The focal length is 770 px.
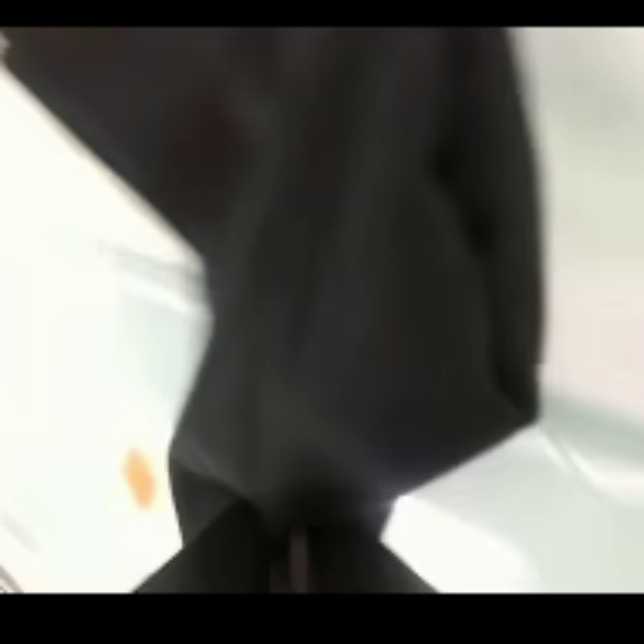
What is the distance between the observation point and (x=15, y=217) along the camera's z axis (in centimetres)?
50.6

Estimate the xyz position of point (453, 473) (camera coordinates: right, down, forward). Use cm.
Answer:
(4.7, 5.4, 27.6)

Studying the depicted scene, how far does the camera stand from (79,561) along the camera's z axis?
551mm

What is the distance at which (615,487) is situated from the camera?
233mm

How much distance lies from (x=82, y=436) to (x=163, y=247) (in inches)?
7.12

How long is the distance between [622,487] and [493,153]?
10.5 centimetres

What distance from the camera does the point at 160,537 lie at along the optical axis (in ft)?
1.482

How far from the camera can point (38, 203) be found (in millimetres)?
477

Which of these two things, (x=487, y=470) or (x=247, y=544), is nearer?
(x=247, y=544)

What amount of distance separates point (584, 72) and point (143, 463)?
0.329m

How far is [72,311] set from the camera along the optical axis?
474mm

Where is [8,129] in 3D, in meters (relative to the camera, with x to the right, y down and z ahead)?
(-0.200, -0.123, 0.488)

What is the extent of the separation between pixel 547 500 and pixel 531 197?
0.096m

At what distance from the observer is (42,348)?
1.712ft

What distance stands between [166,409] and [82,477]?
141 millimetres

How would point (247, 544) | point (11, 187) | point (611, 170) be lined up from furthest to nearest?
point (11, 187) → point (611, 170) → point (247, 544)

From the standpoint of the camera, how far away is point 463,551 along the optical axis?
0.280 meters

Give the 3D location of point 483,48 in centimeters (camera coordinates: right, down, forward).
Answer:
(4.5, -7.7, 22.4)

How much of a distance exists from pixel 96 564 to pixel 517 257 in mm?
413

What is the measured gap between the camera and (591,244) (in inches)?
8.66

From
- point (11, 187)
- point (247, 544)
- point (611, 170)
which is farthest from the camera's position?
point (11, 187)

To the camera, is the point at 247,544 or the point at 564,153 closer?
the point at 247,544

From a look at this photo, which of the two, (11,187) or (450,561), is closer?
(450,561)
